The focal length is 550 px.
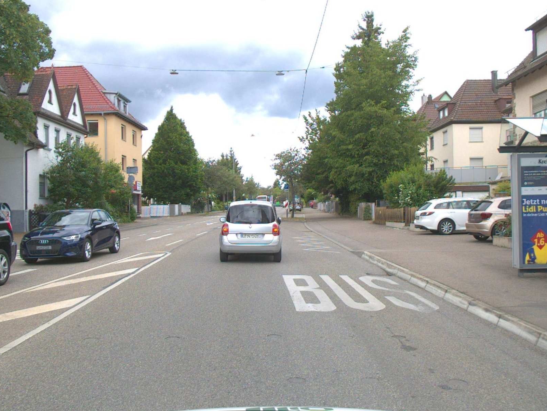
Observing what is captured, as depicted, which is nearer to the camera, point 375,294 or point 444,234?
point 375,294

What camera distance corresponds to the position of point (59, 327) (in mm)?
6839

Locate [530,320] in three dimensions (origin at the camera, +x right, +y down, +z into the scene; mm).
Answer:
(3039, 1297, 6620)

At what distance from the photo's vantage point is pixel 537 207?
402 inches

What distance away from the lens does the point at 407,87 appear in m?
40.9

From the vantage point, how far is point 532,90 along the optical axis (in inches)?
993

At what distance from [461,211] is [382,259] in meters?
10.5

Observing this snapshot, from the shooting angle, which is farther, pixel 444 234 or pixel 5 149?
pixel 5 149

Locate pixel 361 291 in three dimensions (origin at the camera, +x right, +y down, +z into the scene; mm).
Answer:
(1555, 1442, 9754)

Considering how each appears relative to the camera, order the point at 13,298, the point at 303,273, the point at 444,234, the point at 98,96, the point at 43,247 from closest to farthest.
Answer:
the point at 13,298 < the point at 303,273 < the point at 43,247 < the point at 444,234 < the point at 98,96

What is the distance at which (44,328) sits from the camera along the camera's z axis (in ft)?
22.1

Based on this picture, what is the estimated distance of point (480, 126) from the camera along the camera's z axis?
52.2m

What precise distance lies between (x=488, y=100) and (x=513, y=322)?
170 ft

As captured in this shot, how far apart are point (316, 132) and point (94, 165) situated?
1953 cm

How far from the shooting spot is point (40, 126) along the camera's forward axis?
34.5 metres

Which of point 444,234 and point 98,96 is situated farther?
point 98,96

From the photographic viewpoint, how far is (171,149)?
66966 mm

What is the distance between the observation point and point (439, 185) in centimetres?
2895

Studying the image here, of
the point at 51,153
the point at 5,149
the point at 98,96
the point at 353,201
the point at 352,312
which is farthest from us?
the point at 98,96

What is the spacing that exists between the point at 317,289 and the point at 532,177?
4.38m

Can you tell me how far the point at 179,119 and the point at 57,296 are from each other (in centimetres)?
6342

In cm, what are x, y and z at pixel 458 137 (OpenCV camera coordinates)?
(1723, -605, 5171)

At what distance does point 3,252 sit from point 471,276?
9071 millimetres
